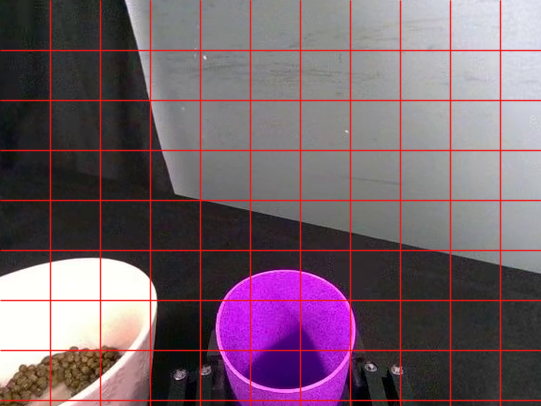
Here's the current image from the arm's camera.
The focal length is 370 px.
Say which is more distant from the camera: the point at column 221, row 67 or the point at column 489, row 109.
The point at column 221, row 67
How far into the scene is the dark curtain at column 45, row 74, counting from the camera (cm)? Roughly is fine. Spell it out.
Seventy-five centimetres
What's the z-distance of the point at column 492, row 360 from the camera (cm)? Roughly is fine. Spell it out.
Twenty-five centimetres
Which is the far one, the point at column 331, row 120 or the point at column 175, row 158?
The point at column 175, row 158
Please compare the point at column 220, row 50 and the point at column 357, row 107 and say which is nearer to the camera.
The point at column 357, row 107
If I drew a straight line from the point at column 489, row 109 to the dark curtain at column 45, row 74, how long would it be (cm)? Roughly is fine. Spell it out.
Eighty-three centimetres
